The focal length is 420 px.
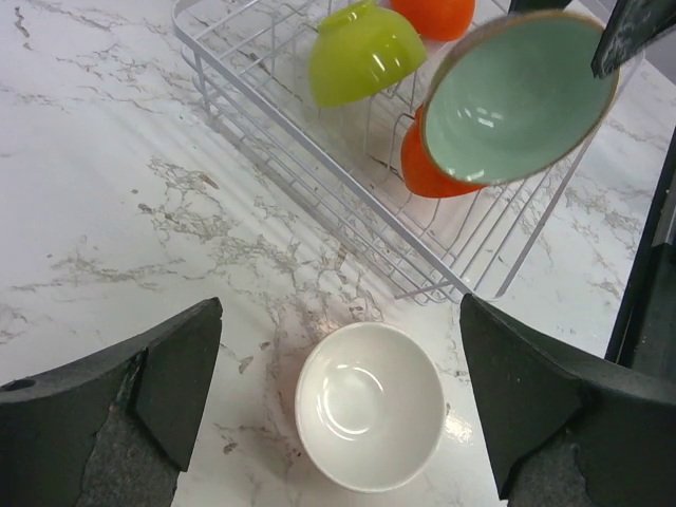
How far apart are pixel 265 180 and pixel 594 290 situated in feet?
1.28

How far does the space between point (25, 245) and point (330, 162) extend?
0.782 ft

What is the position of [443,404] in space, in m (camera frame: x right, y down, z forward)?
(0.075, 0.113, 0.311)

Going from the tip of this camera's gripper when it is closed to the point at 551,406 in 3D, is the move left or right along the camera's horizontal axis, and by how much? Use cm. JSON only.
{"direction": "right", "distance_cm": 4.4}

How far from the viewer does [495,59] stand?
24.8 cm

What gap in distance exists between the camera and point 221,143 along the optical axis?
0.39m

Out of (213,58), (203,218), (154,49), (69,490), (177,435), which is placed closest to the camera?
(69,490)

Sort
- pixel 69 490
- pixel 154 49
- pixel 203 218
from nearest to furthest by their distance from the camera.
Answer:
pixel 69 490 → pixel 203 218 → pixel 154 49

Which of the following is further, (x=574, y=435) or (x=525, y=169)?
(x=525, y=169)

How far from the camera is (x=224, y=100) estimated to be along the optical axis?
40.0 cm

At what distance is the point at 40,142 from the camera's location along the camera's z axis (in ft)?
1.10

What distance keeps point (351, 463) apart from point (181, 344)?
24.0cm

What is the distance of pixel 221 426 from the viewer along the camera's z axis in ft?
1.02

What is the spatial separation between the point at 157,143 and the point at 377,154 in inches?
8.39

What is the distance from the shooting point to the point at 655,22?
221mm

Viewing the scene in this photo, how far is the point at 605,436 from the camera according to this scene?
6.6 centimetres

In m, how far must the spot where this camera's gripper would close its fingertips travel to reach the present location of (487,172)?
0.20

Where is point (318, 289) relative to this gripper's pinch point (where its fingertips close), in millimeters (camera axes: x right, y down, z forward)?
(-21, 13, 220)

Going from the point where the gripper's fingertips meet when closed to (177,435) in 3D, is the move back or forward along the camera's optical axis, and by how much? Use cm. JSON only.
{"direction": "back", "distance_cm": 4.0}

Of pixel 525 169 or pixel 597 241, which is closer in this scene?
pixel 525 169

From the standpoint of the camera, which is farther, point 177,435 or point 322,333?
point 322,333

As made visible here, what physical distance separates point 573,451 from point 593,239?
503 millimetres

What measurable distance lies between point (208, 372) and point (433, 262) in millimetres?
186

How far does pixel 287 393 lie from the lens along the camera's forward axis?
334 millimetres

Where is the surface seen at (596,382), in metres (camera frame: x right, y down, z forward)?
(0.044, 0.022, 0.072)

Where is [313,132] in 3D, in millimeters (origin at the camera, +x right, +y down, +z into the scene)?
(-31, -124, 421)

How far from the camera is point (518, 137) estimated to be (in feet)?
0.94
